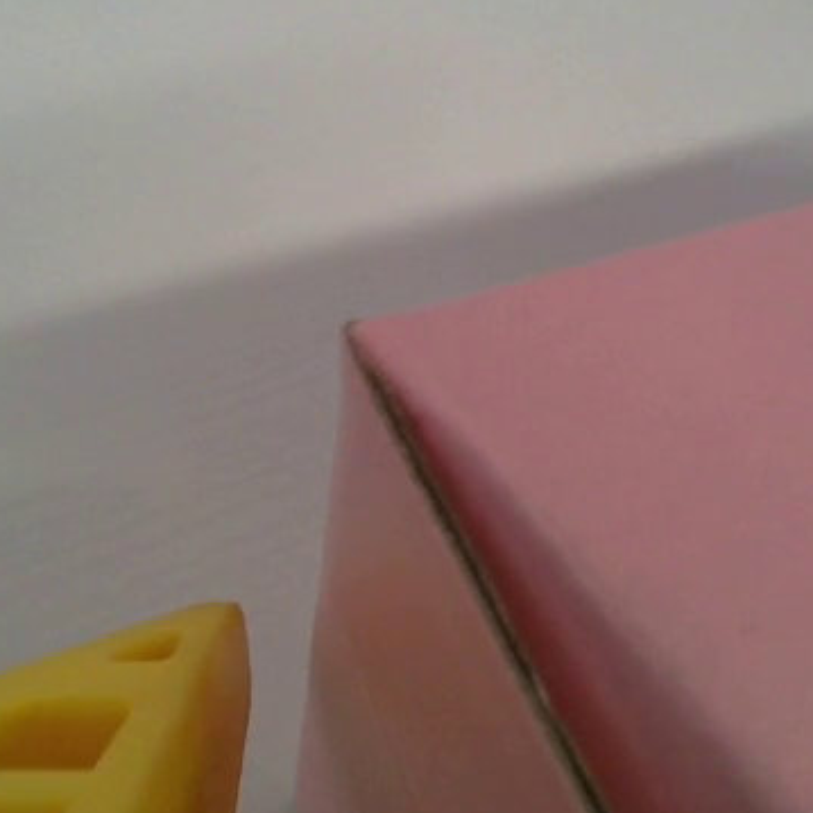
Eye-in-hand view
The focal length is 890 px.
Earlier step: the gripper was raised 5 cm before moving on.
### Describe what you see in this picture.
A corner of a pink cardboard box fills the right side, with a yellow gripper finger at the lower left and a pale grey-white surface behind them.

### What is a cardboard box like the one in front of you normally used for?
Storing or packing things

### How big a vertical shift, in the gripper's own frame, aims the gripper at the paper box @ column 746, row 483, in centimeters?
3.4 up

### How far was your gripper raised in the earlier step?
5 cm

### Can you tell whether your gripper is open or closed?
Not for certain; only one finger is visible

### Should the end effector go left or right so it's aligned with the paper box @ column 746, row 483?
right

